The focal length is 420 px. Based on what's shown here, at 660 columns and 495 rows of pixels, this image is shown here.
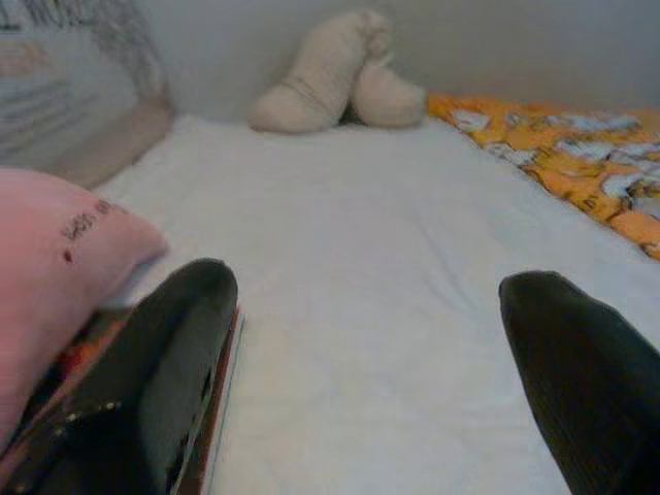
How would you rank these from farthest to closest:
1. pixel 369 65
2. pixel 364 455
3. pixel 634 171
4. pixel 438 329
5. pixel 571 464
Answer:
pixel 369 65, pixel 634 171, pixel 438 329, pixel 364 455, pixel 571 464

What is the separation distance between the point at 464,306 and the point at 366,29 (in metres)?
0.895

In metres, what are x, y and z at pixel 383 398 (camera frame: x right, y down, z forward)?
(0.037, 0.117, 0.331)

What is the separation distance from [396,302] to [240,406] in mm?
195

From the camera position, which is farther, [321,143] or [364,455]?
[321,143]

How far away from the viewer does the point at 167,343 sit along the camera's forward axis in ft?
0.214

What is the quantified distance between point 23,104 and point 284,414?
618 mm

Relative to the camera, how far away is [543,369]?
0.081 metres

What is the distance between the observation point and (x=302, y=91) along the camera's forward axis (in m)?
1.092

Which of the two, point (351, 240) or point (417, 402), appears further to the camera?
point (351, 240)

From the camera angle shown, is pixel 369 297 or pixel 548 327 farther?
pixel 369 297

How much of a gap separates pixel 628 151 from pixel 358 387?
0.901 metres

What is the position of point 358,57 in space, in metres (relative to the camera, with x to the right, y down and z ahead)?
(0.060, -0.495, 1.095)

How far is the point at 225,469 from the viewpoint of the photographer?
0.273 m

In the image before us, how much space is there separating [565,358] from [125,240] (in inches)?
17.43

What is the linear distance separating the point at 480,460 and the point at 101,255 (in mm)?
357

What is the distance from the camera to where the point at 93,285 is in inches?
14.60

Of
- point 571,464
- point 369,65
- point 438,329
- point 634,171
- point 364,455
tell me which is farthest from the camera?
point 369,65

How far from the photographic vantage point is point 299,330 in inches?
15.79

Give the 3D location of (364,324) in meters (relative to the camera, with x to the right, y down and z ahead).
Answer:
(0.029, 0.074, 0.413)

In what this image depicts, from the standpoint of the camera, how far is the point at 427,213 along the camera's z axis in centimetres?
64.7

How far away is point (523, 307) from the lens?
0.092m

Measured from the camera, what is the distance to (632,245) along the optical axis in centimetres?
55.2
